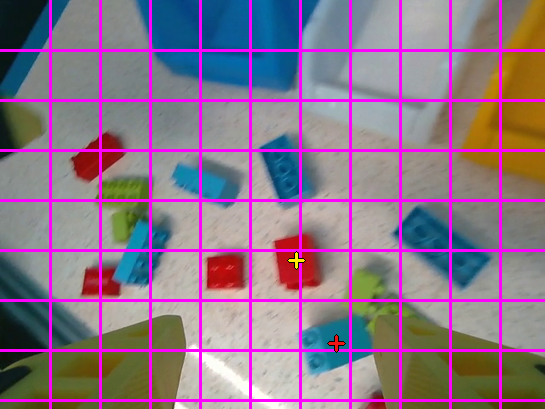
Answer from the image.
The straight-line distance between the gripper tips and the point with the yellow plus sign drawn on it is 7.2 inches.
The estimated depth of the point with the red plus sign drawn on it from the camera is 9.8 inches.
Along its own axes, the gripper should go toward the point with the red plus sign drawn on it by 1.8 inches right and 5.1 inches down.
